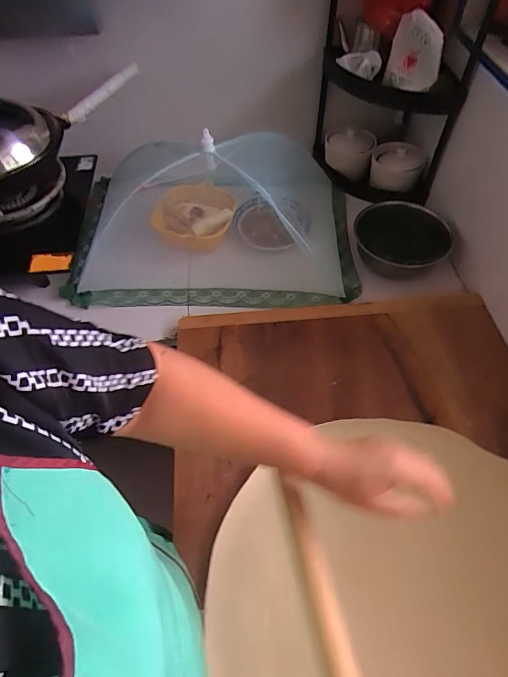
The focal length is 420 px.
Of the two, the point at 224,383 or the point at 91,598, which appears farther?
the point at 224,383

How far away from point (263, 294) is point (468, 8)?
67.2 cm

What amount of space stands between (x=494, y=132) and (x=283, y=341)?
2.100 ft

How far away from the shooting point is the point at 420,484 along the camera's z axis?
390 millimetres

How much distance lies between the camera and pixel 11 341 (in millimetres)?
229

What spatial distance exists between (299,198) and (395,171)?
246mm

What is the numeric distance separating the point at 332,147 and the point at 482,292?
1.681ft

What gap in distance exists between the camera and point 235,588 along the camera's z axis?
507 mm

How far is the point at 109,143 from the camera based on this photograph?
1079 mm

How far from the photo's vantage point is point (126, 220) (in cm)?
90.3

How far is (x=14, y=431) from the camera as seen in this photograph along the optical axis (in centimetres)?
20.9

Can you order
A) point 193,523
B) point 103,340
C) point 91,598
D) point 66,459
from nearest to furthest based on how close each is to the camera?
point 91,598 → point 66,459 → point 103,340 → point 193,523

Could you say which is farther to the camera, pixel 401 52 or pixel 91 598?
pixel 401 52

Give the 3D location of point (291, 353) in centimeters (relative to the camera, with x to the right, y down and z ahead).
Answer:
(6.7, 2.7, 74.6)

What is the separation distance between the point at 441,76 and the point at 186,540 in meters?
0.956

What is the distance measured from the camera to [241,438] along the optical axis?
1.286 feet

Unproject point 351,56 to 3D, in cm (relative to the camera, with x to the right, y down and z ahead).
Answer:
(20.8, -60.1, 88.6)

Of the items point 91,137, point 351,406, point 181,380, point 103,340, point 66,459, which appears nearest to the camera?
point 66,459

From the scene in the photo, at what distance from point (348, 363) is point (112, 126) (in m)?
0.817

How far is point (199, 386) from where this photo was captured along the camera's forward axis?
37.4 cm

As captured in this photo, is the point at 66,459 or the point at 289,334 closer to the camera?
the point at 66,459

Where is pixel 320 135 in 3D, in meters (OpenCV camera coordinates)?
(0.170, -0.515, 1.058)

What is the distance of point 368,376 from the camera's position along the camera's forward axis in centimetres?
70.7
